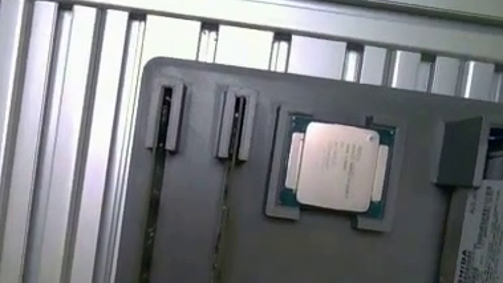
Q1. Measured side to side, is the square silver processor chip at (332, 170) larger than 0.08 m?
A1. No

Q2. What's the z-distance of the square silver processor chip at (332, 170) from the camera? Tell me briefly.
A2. Looks like 0.260 m.

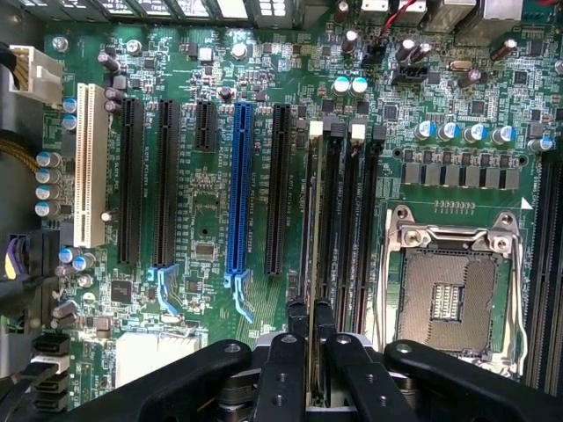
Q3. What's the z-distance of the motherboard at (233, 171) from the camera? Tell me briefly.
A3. Looks like 0.183 m.

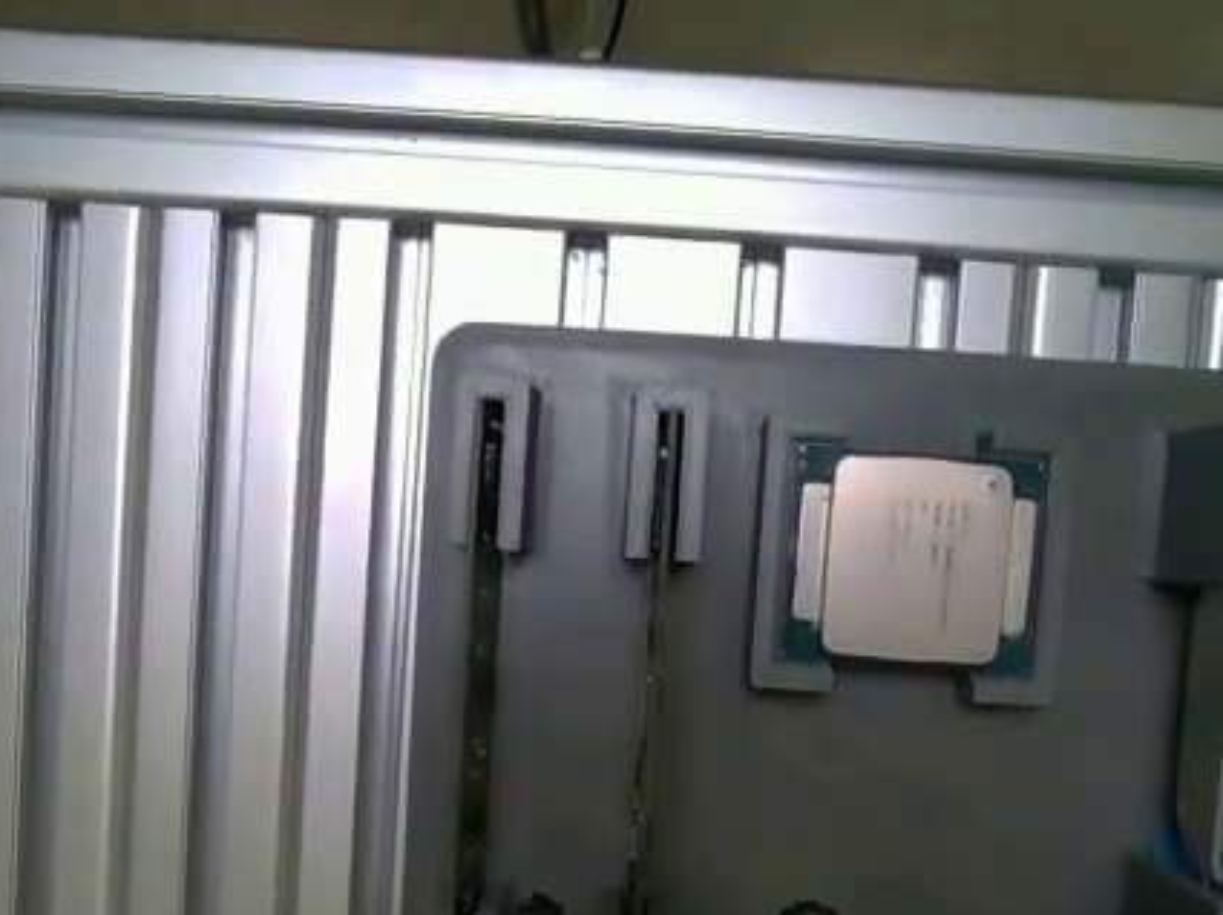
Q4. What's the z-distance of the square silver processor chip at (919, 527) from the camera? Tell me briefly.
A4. Looks like 0.233 m.

